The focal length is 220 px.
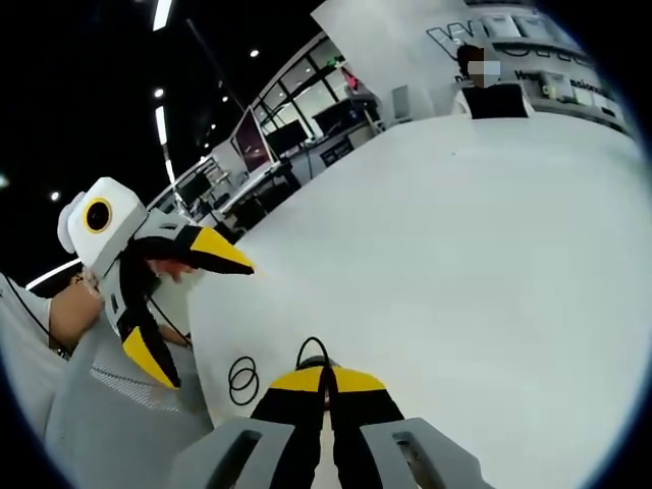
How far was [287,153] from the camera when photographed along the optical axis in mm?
2434

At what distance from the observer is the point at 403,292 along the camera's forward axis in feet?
0.61

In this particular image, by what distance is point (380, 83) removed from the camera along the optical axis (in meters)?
1.64

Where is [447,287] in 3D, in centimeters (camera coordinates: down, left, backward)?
(2.3, -10.3, -16.3)

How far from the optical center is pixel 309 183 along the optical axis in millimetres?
689

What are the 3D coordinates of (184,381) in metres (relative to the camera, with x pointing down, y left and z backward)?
(0.178, 0.210, -0.227)

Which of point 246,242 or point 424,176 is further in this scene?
point 246,242

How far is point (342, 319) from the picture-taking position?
19.8 centimetres

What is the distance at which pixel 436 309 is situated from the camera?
0.15 metres

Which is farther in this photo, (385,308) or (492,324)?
(385,308)

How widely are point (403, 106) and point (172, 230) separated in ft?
7.54

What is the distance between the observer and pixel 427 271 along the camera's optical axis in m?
0.19

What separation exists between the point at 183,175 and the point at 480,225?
230.20 inches

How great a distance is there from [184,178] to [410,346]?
19.087ft

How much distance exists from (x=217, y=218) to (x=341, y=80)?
307.8 cm

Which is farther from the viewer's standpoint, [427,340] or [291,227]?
[291,227]

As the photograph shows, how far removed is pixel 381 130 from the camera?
204.4 cm

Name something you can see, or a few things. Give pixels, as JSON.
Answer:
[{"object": "ring", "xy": [314, 352]}]
